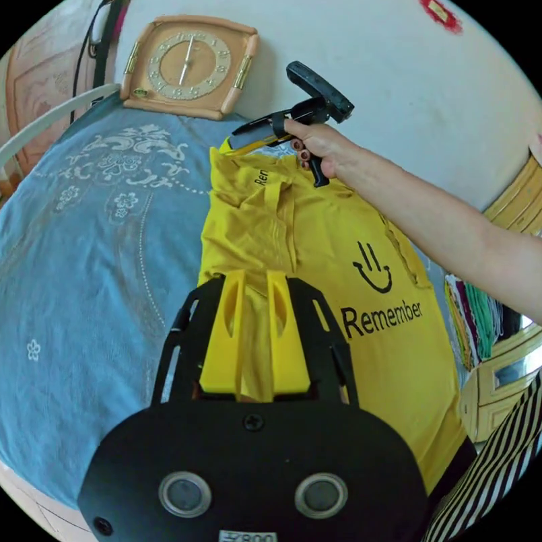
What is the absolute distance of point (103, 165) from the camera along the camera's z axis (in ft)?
1.020

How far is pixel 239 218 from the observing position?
1.207 feet

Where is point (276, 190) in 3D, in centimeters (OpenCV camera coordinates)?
(1.7, -20.6, 46.4)

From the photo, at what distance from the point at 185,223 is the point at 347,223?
1.635 feet

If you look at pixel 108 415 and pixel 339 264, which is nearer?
pixel 108 415

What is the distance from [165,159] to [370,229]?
2.343 feet

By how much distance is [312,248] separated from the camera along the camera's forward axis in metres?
0.446

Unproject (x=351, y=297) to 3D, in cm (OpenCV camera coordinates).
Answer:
(19.0, 6.2, 42.2)

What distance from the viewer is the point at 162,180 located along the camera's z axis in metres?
0.368

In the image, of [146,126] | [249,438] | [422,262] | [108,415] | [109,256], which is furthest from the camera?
[422,262]

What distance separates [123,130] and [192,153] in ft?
1.000

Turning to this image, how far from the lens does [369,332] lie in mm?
395

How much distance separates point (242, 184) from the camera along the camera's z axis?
1.450ft

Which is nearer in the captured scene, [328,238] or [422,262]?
[328,238]

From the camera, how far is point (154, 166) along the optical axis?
37.9 cm

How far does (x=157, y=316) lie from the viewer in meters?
0.236

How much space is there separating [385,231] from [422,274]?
0.266 m

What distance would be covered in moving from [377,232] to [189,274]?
0.686 m

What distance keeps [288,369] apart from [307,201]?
55.2 centimetres

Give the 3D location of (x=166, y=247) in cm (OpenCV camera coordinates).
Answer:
(-18.1, -4.3, 29.5)

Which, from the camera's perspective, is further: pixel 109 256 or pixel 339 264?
pixel 339 264

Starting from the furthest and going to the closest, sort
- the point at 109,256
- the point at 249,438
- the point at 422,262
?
the point at 422,262 → the point at 109,256 → the point at 249,438

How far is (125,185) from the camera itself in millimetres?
317
